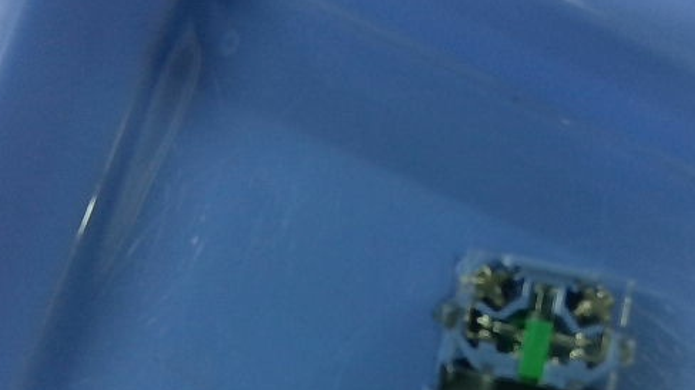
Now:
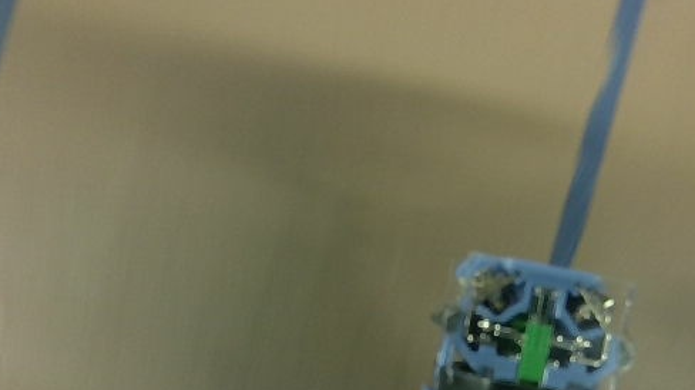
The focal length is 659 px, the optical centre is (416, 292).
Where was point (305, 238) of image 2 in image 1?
out of view
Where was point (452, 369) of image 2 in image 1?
moved
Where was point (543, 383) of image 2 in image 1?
moved
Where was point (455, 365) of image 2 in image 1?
moved
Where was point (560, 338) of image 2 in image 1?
moved
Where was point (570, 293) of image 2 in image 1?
moved
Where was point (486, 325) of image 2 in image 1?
moved
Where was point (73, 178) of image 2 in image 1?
out of view
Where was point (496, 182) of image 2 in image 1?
out of view
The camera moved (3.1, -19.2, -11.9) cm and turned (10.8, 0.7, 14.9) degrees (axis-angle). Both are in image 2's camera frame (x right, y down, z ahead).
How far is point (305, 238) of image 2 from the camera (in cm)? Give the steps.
Same point in image 1: out of view, so can't triangulate
Estimated depth ~ 29.4 cm
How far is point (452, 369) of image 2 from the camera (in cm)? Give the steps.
Same point in image 1: it moved, so can't triangulate
Estimated depth ~ 13.5 cm
